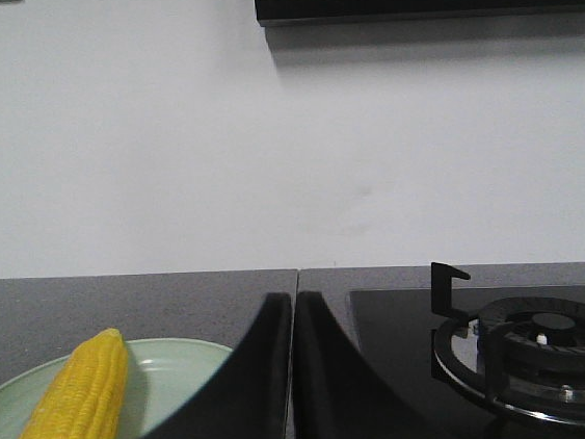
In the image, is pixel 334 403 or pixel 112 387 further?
pixel 112 387

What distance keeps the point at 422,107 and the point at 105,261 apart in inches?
18.30

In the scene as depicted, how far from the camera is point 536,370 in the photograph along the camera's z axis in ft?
1.227

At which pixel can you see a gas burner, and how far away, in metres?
(543,347), 0.377 metres

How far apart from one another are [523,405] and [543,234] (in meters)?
0.388

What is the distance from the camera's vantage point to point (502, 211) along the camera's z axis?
2.193 feet

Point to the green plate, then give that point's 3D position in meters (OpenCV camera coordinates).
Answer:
(175, 375), at (-0.090, 0.119, 0.399)

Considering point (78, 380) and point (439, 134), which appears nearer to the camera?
point (78, 380)

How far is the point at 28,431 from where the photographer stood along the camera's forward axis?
27.8cm

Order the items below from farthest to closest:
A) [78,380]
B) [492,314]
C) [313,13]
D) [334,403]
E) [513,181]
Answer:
[513,181], [313,13], [492,314], [78,380], [334,403]

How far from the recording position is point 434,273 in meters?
0.459

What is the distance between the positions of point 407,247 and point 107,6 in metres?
0.487

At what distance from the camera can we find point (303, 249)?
0.679m

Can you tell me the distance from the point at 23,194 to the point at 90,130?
5.15 inches

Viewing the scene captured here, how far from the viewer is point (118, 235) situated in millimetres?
698

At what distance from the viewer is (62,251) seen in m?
0.706

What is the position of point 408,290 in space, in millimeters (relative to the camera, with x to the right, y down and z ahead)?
(129, 79, 574)

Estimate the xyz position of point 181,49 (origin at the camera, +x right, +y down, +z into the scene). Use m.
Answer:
(-0.140, -0.214, 0.642)

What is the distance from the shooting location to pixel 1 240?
28.21 inches
